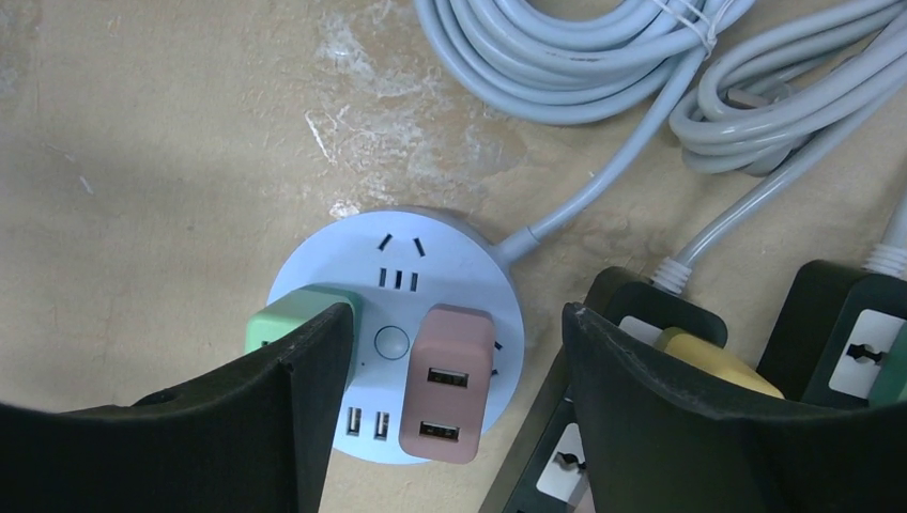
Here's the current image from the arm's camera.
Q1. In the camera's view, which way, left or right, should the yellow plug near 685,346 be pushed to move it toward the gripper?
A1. Left.

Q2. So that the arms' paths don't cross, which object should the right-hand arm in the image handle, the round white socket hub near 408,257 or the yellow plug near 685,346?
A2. The yellow plug.

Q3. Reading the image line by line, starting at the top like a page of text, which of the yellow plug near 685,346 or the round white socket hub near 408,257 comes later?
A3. The yellow plug.

